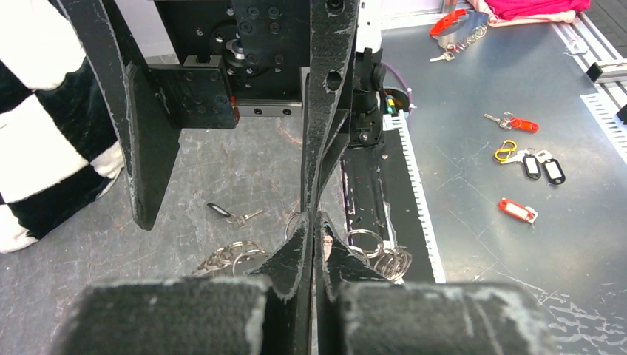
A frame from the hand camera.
Depth estimate for the surface at (x=594, y=238), please. Spell it out.
Answer:
Forty-six centimetres.
Depth estimate for the surface at (x=58, y=264), please. Spell it out.
Answer:
Fifty-three centimetres.
Depth estimate for the surface at (x=340, y=28), please. Spell it out.
Answer:
Fourteen centimetres.
Depth estimate for the surface at (x=589, y=339), please. Spell it out.
Answer:
Forty centimetres.
Depth estimate for the surface at (x=562, y=296), please. Spell it out.
Answer:
Forty-three centimetres.
Depth estimate for the surface at (x=171, y=20), please. Spell it out.
Answer:
Seventeen centimetres.
Distance of the surface at (x=452, y=78) relative to the surface at (x=594, y=238)? Spell it out.
Answer:
Thirty-eight centimetres.
Give me the range from the camera to the surface at (x=452, y=78). Spell it out.
Answer:
Sixty-seven centimetres.
